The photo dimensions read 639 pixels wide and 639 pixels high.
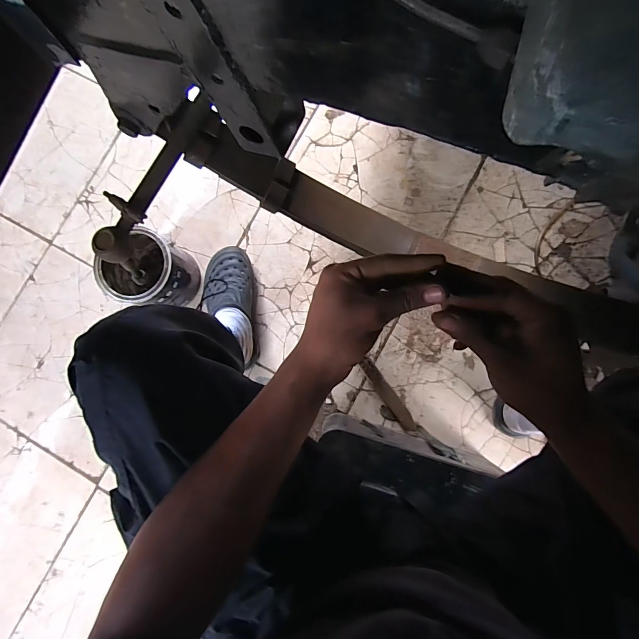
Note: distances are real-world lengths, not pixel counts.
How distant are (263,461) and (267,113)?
0.960ft

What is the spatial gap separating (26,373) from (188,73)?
2.779 feet

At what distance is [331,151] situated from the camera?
85.6cm

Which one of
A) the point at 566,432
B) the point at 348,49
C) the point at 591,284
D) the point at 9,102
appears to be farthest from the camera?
the point at 591,284

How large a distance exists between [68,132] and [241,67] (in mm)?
912

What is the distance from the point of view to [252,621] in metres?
0.353

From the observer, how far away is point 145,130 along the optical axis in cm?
42.0

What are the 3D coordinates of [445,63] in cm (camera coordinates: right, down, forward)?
(6.9, -14.1, 19.8)

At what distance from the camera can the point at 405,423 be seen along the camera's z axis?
74.5cm

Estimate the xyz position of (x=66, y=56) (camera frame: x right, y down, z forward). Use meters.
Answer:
(-0.232, -0.242, 0.332)

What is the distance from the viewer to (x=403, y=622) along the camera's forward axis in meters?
0.311

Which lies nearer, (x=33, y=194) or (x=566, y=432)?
(x=566, y=432)

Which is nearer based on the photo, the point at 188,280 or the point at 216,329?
the point at 216,329

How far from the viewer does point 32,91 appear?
34.4 centimetres

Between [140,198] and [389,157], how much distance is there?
0.590m

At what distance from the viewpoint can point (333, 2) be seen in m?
0.191

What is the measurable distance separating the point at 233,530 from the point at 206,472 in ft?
0.168

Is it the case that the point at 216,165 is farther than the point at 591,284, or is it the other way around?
the point at 591,284

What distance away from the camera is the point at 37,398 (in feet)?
2.600

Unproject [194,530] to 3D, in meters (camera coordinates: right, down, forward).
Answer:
(-0.093, 0.156, 0.267)

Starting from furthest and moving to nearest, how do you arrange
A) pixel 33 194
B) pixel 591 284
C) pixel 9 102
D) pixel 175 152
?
pixel 33 194 → pixel 591 284 → pixel 175 152 → pixel 9 102

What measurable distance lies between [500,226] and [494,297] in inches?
24.28

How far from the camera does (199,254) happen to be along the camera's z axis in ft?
2.812
